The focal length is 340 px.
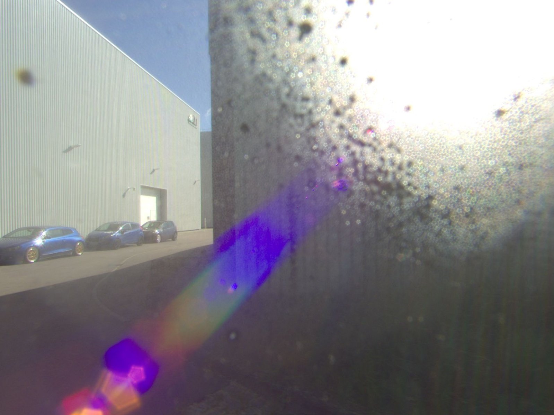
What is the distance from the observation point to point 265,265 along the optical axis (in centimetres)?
522

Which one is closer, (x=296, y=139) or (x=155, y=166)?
(x=296, y=139)

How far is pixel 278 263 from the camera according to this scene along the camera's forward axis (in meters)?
4.89

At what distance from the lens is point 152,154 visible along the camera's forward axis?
105 ft

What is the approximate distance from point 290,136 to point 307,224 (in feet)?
4.39

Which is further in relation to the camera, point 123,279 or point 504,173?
point 123,279

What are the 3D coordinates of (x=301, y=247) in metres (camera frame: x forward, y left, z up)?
(5.15, -0.36, -0.58)

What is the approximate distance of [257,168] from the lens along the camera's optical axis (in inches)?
210

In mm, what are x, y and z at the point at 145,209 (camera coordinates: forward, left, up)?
(31878, 12248, -143)

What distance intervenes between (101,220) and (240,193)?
22.8 m

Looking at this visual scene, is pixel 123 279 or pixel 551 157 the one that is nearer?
pixel 551 157

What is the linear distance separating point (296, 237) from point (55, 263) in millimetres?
11599

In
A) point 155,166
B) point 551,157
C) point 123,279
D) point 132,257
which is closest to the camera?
point 551,157

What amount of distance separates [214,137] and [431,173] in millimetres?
3325

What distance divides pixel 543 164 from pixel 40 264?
584 inches

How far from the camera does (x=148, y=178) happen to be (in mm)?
31136

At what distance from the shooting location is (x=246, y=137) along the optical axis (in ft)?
17.4

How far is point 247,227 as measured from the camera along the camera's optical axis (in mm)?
5324

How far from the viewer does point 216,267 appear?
5.26 meters

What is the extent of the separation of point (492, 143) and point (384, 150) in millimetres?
1499

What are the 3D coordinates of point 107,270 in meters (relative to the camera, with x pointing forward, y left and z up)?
(11.34, 5.62, -2.00)

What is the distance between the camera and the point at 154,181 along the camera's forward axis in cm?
3243

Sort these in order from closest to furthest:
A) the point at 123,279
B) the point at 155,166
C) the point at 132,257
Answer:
the point at 123,279 < the point at 132,257 < the point at 155,166
